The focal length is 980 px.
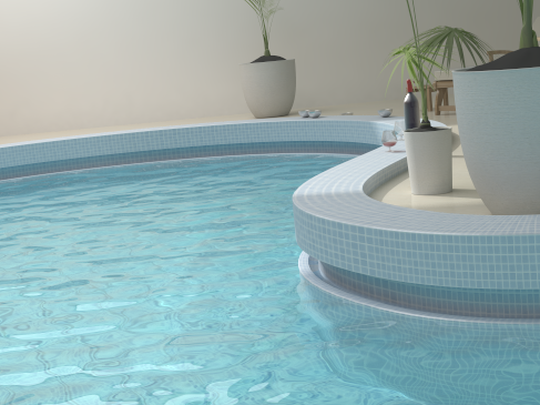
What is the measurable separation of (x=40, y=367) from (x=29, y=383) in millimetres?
165

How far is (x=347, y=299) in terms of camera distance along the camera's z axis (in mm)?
4148

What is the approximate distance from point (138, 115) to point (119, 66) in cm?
67

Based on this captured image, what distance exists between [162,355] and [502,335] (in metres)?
1.22

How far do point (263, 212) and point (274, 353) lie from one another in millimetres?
3010

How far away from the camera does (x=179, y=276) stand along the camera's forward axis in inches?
191

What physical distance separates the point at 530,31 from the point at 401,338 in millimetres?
1477

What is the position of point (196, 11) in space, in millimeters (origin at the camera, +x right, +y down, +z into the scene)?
(-920, -2394, 12250)

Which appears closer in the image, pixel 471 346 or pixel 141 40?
pixel 471 346

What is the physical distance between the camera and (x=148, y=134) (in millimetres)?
10093

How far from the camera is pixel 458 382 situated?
3.08 meters

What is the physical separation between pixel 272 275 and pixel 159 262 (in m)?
0.81

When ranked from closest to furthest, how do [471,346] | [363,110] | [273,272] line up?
[471,346], [273,272], [363,110]

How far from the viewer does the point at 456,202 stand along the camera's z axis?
4733mm

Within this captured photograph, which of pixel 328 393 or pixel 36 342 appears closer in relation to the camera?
pixel 328 393

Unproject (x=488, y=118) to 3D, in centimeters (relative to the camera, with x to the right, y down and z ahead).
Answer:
(89, -34, 399)

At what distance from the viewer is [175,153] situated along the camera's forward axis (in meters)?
10.2

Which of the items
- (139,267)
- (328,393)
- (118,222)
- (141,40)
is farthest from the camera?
(141,40)

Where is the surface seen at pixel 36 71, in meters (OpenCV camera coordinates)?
(-2.96, -1.66, 12.34)

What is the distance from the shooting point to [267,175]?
327 inches

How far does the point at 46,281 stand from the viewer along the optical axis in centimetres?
504

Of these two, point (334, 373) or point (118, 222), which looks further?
point (118, 222)

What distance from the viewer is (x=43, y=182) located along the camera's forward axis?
367 inches
